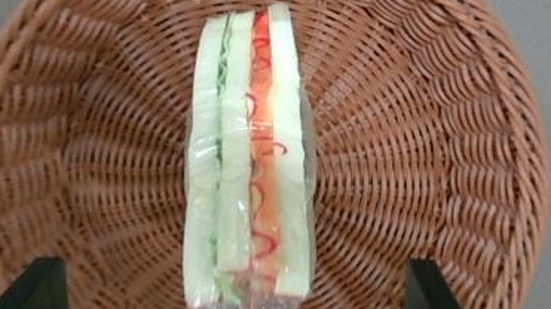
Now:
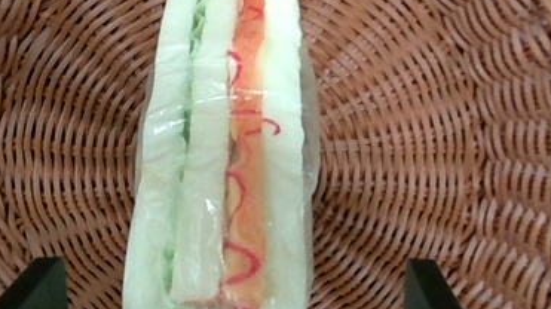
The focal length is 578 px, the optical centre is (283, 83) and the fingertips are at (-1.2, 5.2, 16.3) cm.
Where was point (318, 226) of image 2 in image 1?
[320, 222]
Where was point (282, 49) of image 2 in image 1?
[286, 90]
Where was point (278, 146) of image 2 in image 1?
[286, 162]
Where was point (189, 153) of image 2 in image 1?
[223, 170]
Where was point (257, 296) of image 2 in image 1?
[276, 266]
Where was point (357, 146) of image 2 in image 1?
[347, 158]
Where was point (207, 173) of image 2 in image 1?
[236, 183]
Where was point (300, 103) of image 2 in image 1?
[301, 130]
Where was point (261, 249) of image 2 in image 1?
[277, 234]
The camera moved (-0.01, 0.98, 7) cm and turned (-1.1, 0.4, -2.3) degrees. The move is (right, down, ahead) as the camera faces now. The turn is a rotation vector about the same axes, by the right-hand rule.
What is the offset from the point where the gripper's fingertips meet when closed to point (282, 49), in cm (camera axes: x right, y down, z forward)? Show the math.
Match in image 1: (286, 90)
Lens distortion: small
Corrected for the turn = (286, 90) rotated by (1.1, -0.4, 2.3) degrees = (282, 79)
Shift in y = 79 - 49 = 30 px
Pixels from centre = 79 - 83 = -4 px
Depth = (focal length * move down - pixels from centre * move ahead) / shift = (578 * 0.98 - (-4) * 7) / 30 = (566.44 - (-28)) / 30 = 594.44 / 30 = 19.8 cm
Right of the camera = (x - centre x) * depth / focal length = (282 - 283) * 19.8 / 578 = 0.0 cm
Down from the camera = (y - centre y) * depth / focal length = (49 - 83) * 19.8 / 578 = -1.2 cm
Offset = (right, down, depth) - fingertips = (0.0, -1.2, 19.8) - (-1.2, 5.2, 16.3) = (1.2, -6.4, 3.5) cm
Between the fingers? no
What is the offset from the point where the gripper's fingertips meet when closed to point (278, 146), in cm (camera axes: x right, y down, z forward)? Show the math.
Match in image 1: (286, 162)
Lens distortion: small
Corrected for the turn = (286, 162) rotated by (1.1, -0.4, 2.3) degrees = (279, 151)
Shift in y = 151 - 146 = 5 px, too small to triangulate
Depth by eye ~ 16.9 cm
Right of the camera = (x - centre x) * depth / focal length = (278 - 283) * 16.9 / 578 = -0.1 cm
Down from the camera = (y - centre y) * depth / focal length = (146 - 83) * 16.9 / 578 = 1.8 cm
Offset = (right, down, depth) - fingertips = (-0.1, 1.8, 16.9) - (-1.2, 5.2, 16.3) = (1.1, -3.4, 0.6) cm
Between the fingers? no
